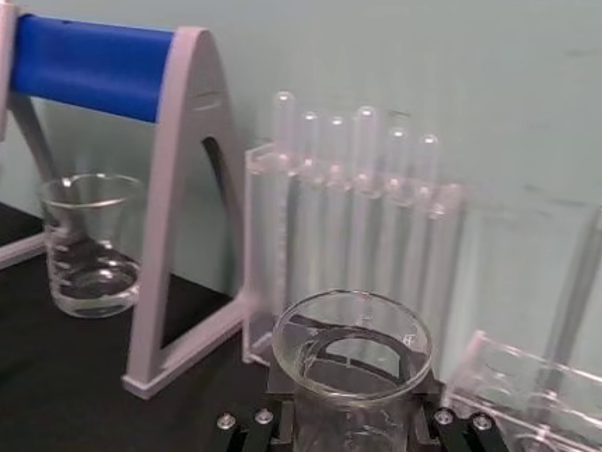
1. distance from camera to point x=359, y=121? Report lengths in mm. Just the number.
359
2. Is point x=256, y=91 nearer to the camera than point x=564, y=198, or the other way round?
point x=564, y=198
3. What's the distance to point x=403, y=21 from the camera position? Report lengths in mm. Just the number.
382
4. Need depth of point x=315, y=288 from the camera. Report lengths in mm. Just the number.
498
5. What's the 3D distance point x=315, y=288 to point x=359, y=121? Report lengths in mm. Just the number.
189
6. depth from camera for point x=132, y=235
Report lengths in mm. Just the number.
537
